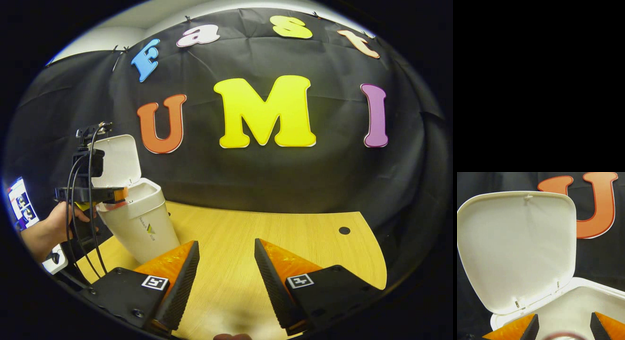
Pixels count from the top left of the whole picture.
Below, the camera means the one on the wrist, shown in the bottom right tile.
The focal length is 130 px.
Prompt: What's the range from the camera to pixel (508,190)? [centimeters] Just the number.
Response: 50.7

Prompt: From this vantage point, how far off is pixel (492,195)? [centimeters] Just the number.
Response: 12.8

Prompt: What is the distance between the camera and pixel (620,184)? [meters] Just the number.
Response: 0.288

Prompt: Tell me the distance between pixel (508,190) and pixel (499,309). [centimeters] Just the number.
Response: 57.1

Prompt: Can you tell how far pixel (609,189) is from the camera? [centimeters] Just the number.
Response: 31.8

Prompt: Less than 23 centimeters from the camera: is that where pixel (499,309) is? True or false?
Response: true

